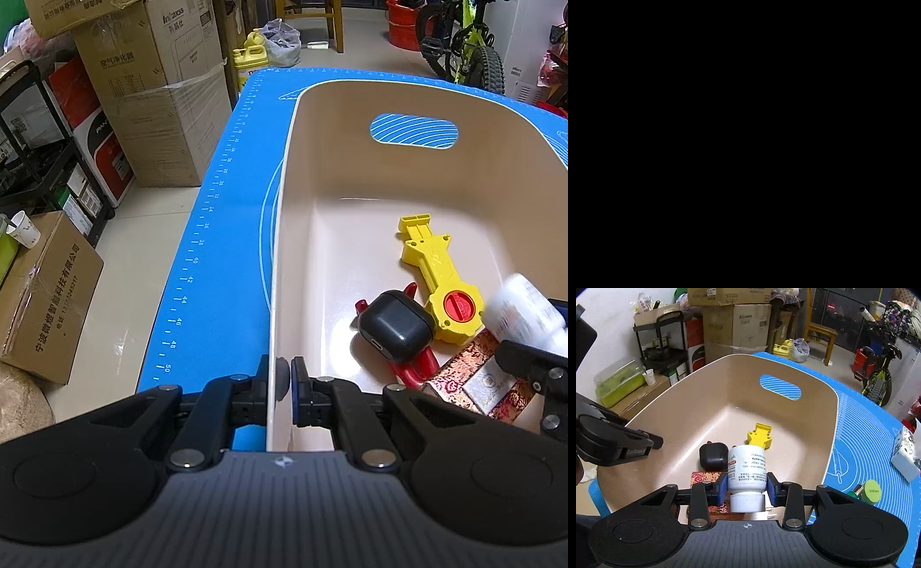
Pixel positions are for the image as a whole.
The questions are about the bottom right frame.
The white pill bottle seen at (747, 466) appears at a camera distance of twelve centimetres.
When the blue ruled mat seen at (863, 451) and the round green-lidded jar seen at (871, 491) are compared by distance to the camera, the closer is the round green-lidded jar.
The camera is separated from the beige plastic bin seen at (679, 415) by twenty-two centimetres.
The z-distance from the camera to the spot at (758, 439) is twenty-six centimetres.
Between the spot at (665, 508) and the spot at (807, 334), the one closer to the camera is the spot at (665, 508).
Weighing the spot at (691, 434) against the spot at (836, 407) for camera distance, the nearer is the spot at (836, 407).
